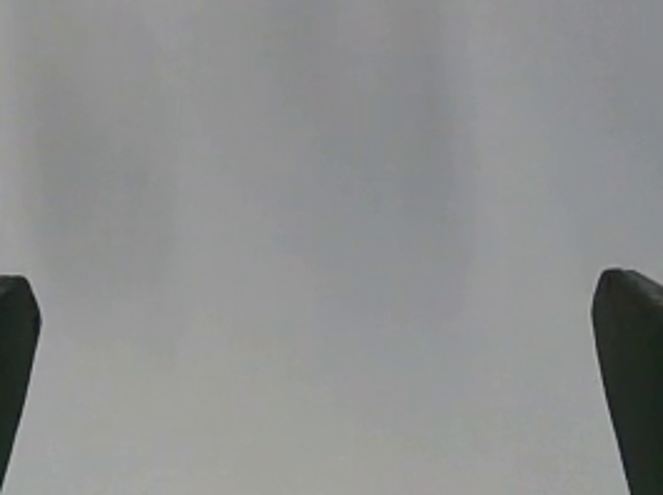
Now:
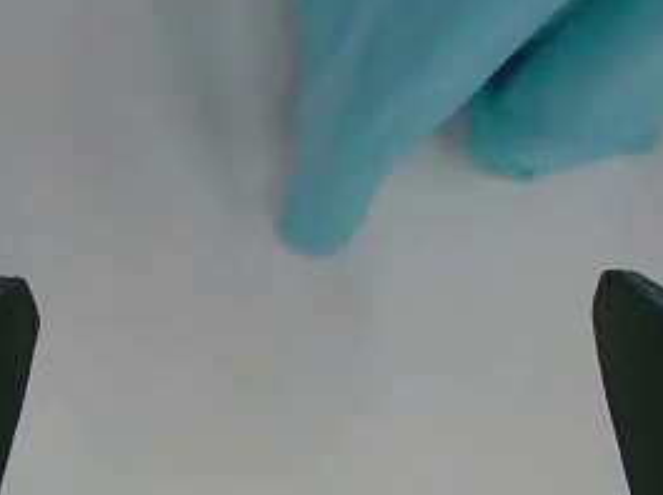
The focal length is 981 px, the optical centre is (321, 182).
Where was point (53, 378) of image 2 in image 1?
[47, 488]
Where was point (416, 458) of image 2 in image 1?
out of view
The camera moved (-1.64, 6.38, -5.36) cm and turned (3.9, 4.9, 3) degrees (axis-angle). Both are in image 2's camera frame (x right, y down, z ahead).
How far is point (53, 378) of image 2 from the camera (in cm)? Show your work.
In image 1: (47, 488)
Lens distortion: small
With the camera's turn undone = (47, 488) rotated by (-3.9, -4.9, -3) degrees = (-35, 590)
Parallax in y = 590 − 378 = 212 px
Pixels from centre = 590 − 182 = 408 px
Depth = (focal length × move down − pixels from centre × move ahead) ÷ parallax = (981 × 6.38 − 408 × (-5.36)) ÷ 212 = (6258.78 − (-2186.88)) ÷ 212 = 8445.66 ÷ 212 = 39.8 cm
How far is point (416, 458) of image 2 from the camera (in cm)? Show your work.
In image 1: out of view, so can't triangulate
Depth by eye ≈ 41.6 cm
